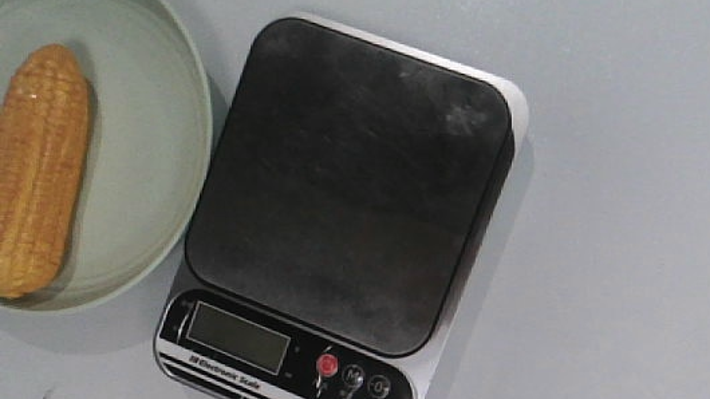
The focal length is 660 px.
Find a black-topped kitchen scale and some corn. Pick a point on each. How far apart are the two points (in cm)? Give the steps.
Black-topped kitchen scale: pixel (365, 153), depth ≈ 32.4 cm
Corn: pixel (46, 106), depth ≈ 34.7 cm
Difference in the image plane ≈ 17.1 cm
Depth difference = 34.7 − 32.4 = 2.3 cm
Straight-line distance = √(difference in the image plane² + depth difference²) = √(17.1² + 2.3²) = 17.3 cm
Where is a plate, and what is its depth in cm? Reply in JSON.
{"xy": [150, 143], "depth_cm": 37.5}
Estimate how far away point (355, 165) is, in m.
0.33
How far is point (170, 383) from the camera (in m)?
0.38
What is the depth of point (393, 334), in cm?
32.1
